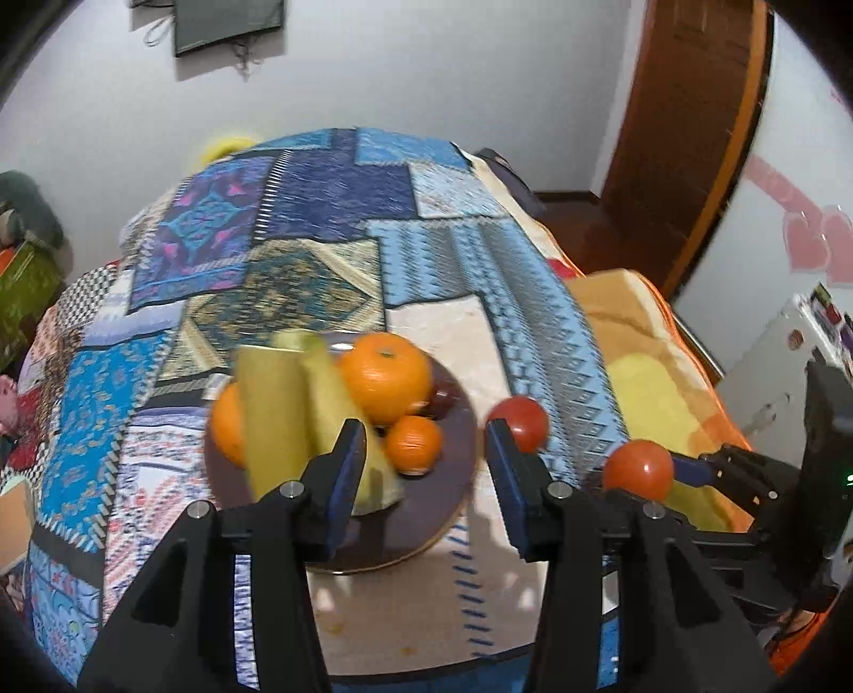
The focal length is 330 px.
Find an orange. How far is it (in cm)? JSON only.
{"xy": [386, 373], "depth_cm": 20.5}
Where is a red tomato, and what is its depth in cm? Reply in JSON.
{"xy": [522, 412], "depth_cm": 20.3}
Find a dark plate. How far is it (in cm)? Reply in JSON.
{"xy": [383, 537], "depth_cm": 16.7}
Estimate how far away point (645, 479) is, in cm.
14.4
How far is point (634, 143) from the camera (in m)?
1.43
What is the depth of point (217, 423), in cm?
16.5
